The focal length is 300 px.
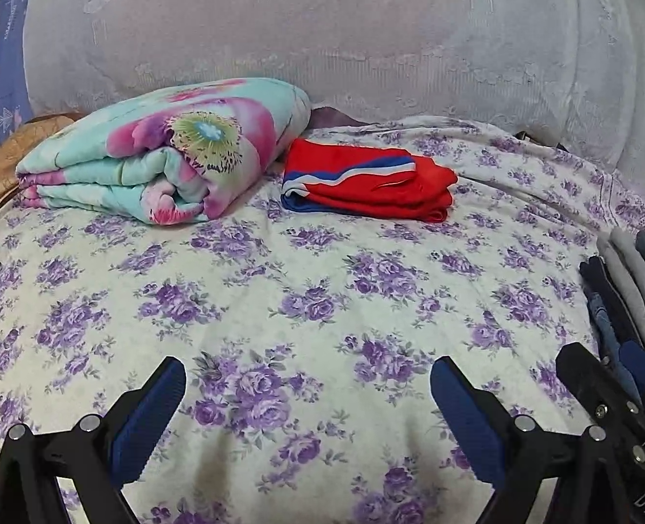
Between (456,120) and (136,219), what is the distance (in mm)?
591

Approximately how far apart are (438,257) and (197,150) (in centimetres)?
27.6

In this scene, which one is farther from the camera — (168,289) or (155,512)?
(168,289)

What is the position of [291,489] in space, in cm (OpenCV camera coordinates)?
(-1.5, 11.8, 12.3)

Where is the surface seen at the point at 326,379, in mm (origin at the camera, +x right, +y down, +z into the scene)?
(3, 76, 183)

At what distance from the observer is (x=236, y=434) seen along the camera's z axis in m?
0.145

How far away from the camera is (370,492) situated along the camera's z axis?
12.5 cm

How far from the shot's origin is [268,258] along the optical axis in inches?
10.96

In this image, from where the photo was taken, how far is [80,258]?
0.767ft

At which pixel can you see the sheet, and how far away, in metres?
[309,308], 0.234 metres

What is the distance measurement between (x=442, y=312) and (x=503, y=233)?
0.234m

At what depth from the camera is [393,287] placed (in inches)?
10.39

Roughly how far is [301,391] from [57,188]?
43.1cm

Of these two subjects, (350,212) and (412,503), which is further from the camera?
(350,212)

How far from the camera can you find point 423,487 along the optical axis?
127 millimetres

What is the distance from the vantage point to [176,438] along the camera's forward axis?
0.133 m

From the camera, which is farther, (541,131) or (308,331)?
(541,131)

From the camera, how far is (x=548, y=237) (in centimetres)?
39.8
